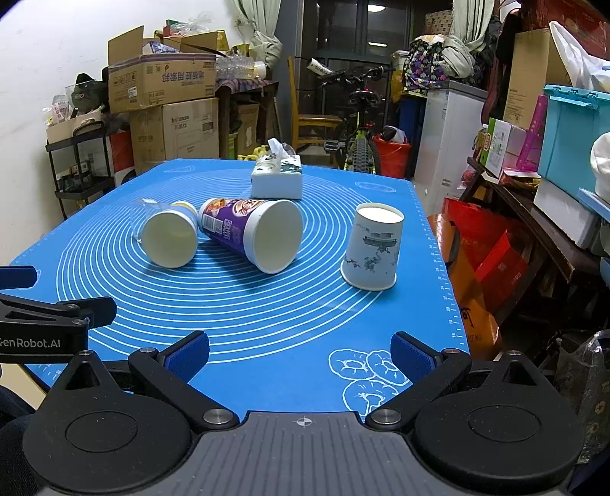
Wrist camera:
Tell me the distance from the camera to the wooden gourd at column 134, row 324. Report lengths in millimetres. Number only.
Not found.

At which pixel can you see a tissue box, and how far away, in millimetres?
column 277, row 176, 472 mm

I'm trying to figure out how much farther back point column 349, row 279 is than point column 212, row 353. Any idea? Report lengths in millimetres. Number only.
87

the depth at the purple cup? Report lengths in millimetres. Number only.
276

